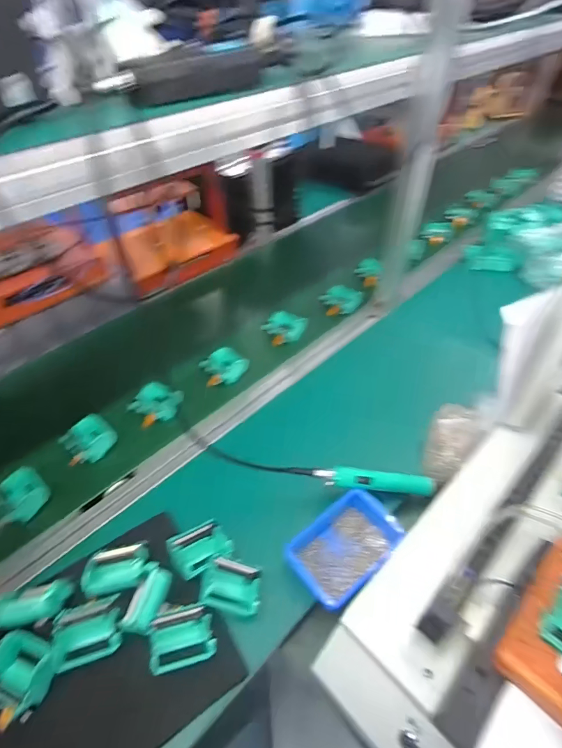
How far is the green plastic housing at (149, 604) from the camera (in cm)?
49.7
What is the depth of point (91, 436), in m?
0.69
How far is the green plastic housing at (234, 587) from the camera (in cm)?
51.4
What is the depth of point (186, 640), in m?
0.46
